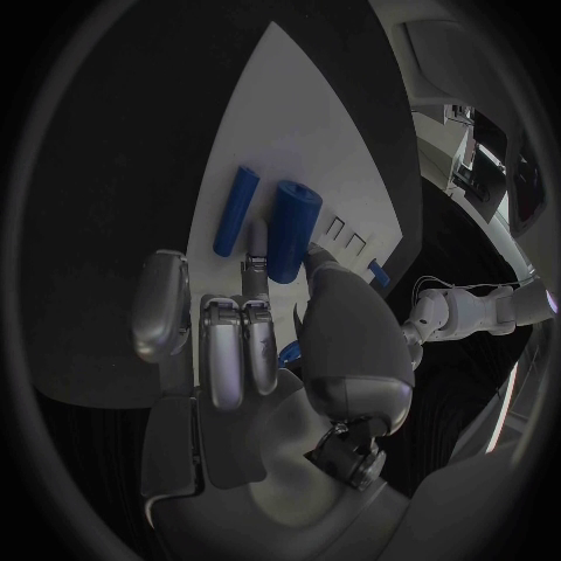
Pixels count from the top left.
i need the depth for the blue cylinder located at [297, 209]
About 96 mm from the camera.

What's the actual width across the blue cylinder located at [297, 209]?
29 mm wide.

